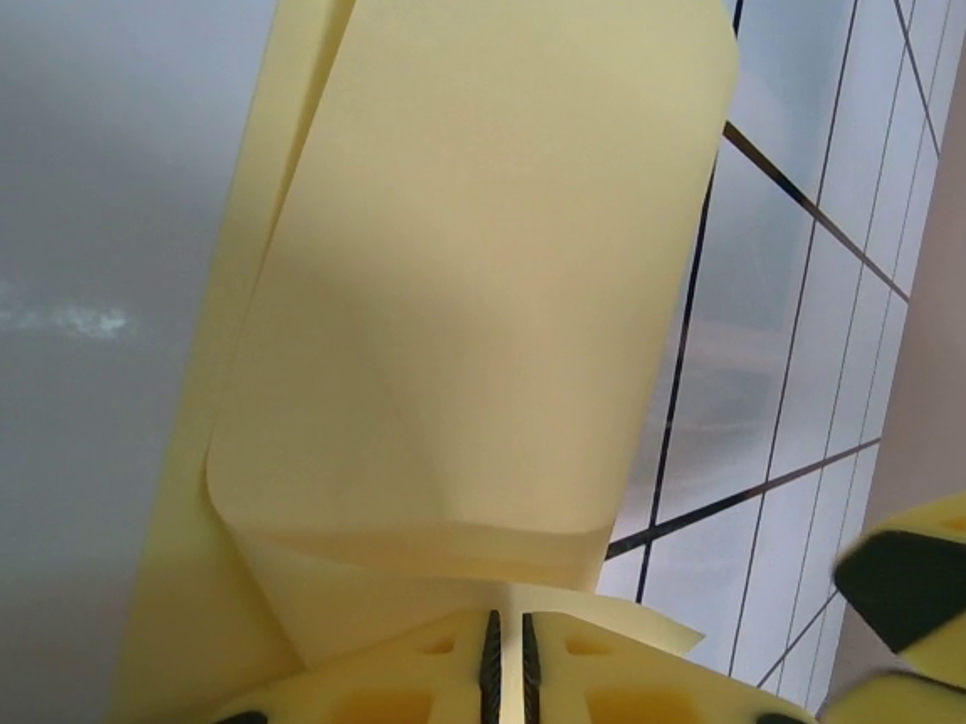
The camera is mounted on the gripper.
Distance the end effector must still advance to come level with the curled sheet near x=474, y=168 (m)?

0.027 m.

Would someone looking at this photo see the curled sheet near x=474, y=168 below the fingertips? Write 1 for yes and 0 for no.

0.

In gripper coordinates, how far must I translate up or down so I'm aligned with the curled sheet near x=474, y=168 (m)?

0.060 m up.

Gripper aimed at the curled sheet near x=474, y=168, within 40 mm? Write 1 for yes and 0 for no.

0

